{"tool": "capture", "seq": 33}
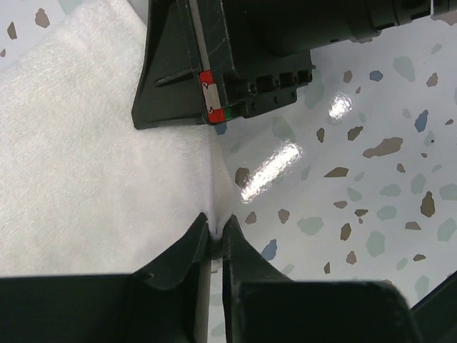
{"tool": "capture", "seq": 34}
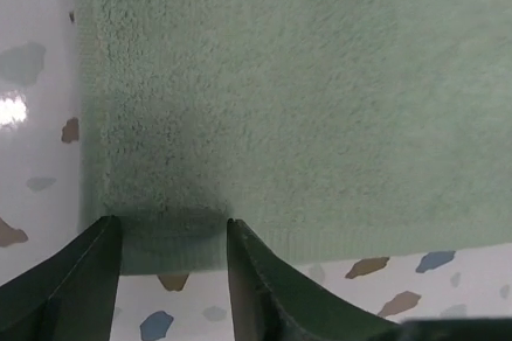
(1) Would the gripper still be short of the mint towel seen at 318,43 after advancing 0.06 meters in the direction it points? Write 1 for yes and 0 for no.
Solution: 0
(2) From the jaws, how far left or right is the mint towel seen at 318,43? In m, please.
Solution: Right 0.046 meters.
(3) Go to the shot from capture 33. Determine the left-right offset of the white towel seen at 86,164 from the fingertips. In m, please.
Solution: Left 0.094 meters.
